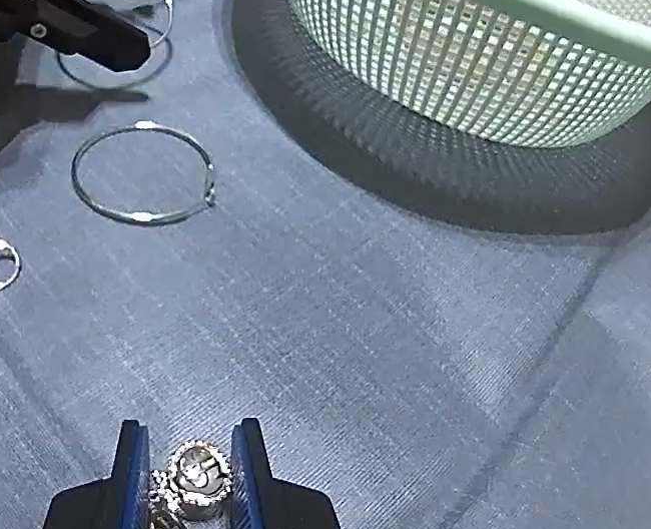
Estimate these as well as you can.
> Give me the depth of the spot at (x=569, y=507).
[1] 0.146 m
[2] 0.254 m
[1]
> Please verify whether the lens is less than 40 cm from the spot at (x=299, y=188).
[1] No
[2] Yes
[2]
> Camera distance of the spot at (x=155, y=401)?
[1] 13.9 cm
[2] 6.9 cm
[1]
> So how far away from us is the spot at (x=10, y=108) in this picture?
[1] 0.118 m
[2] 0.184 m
[2]
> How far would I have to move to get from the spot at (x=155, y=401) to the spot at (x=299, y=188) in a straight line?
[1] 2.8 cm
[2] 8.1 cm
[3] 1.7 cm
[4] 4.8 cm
[2]
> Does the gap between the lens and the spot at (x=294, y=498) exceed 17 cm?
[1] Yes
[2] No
[2]
